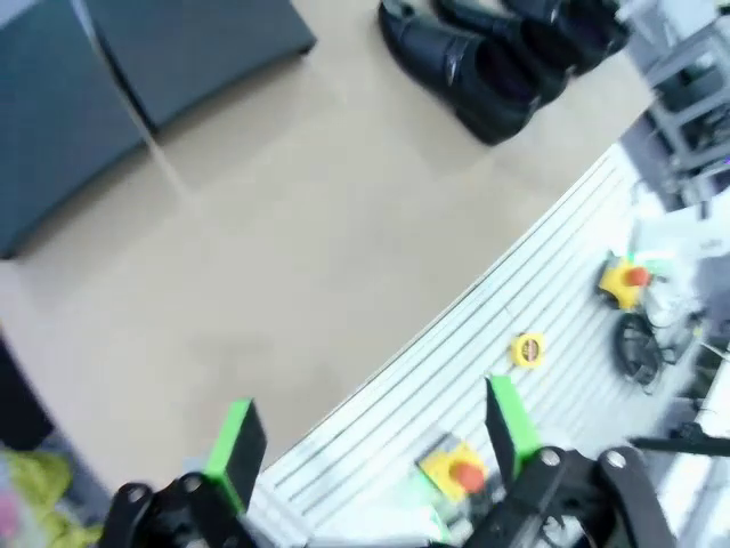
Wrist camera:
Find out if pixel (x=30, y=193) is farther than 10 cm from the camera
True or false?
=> True
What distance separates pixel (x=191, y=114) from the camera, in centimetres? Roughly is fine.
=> About 44 cm
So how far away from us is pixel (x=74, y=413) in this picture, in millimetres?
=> About 362 mm
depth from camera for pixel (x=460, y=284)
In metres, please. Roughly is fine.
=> About 0.51 m
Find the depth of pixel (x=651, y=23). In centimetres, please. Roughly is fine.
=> About 228 cm
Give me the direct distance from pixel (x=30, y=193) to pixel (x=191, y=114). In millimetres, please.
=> About 212 mm
